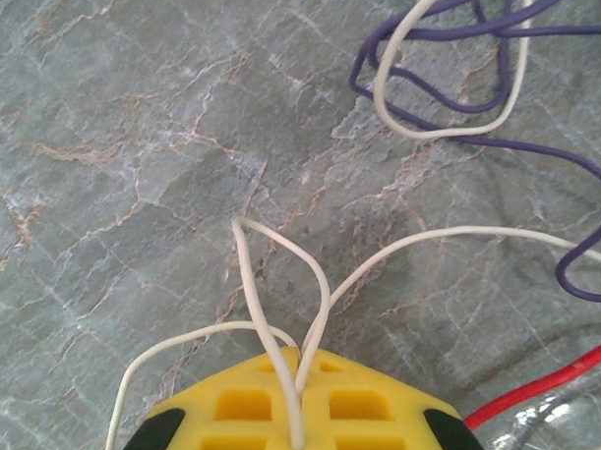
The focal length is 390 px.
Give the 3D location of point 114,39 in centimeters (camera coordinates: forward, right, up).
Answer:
(11.9, -5.8, 5.8)

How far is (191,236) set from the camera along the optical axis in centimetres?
11.2

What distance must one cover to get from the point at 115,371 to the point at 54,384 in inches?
0.80

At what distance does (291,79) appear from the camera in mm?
111

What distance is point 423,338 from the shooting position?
0.333 feet

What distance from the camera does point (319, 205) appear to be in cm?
10.8

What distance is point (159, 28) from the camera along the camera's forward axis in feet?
0.39

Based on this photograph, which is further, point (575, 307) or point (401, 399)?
point (575, 307)

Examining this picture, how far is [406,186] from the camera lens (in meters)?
0.10

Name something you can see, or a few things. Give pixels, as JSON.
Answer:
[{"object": "red cable", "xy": [540, 382]}]

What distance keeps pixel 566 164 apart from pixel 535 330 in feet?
0.14

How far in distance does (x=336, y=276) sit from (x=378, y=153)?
0.04 metres

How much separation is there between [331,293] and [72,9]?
4.76 inches

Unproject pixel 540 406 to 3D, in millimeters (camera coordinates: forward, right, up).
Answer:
(97, 61, -46)

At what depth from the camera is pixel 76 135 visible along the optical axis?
119mm

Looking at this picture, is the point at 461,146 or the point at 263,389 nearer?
the point at 263,389

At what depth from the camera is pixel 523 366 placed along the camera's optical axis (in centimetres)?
9.8

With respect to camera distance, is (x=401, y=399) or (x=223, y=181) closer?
(x=401, y=399)
